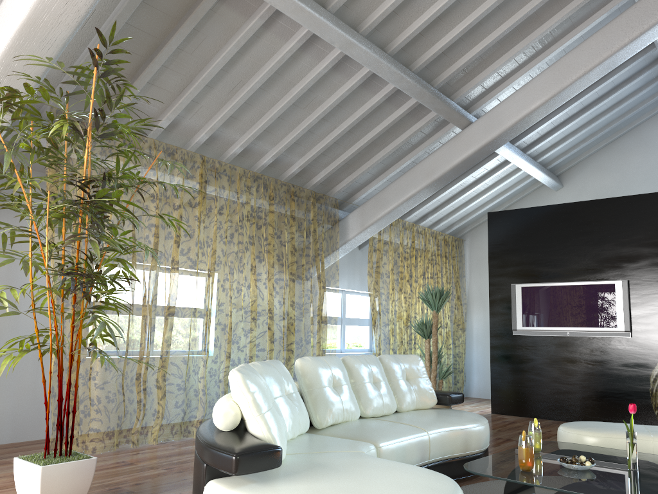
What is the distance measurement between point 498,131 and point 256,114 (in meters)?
2.54

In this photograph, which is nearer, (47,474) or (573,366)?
(47,474)

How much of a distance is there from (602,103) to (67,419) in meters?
6.95

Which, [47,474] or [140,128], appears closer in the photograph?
[47,474]

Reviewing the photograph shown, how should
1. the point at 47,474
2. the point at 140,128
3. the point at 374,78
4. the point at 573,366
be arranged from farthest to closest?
1. the point at 573,366
2. the point at 374,78
3. the point at 140,128
4. the point at 47,474

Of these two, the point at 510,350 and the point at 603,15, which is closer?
the point at 603,15

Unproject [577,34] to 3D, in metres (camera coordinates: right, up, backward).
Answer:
(2.52, 2.15, -5.77)

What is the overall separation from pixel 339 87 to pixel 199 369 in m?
5.12

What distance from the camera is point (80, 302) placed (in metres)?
2.78

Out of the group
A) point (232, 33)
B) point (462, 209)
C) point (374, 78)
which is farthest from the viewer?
point (462, 209)

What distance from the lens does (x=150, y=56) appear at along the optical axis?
14.2 feet

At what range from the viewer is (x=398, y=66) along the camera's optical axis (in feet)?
16.7

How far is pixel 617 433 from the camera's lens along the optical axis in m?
3.72

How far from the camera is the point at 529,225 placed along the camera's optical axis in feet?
23.7

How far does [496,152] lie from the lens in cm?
697

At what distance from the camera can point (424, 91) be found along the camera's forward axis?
5405mm

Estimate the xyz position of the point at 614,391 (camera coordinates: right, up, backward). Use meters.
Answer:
(3.20, -1.62, -6.38)

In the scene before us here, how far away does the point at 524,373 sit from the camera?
7.03 m

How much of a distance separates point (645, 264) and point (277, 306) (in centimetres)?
635

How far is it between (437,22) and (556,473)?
3838 mm

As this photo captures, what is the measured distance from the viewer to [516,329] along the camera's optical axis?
7.11 meters

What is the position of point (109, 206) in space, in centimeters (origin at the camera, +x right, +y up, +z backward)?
(-111, 21, -289)

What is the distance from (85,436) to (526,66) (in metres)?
7.87
